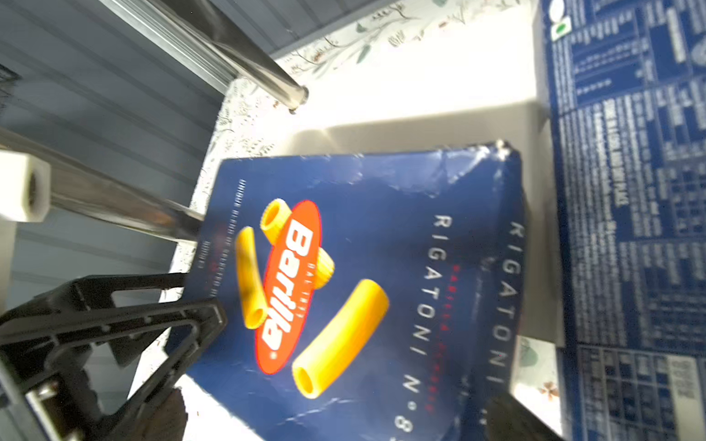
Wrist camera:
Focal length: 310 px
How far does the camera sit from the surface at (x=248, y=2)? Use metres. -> 0.492
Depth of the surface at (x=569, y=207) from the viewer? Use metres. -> 0.135
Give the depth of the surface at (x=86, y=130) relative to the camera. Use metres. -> 0.482
